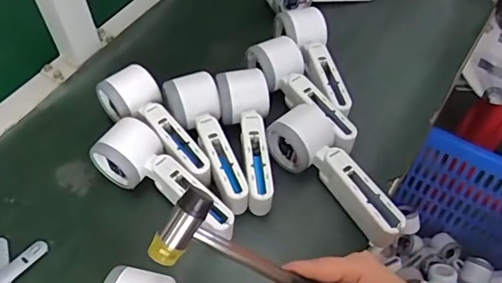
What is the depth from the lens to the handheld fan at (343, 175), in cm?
47.8
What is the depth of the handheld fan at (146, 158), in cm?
47.2
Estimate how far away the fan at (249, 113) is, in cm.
50.4
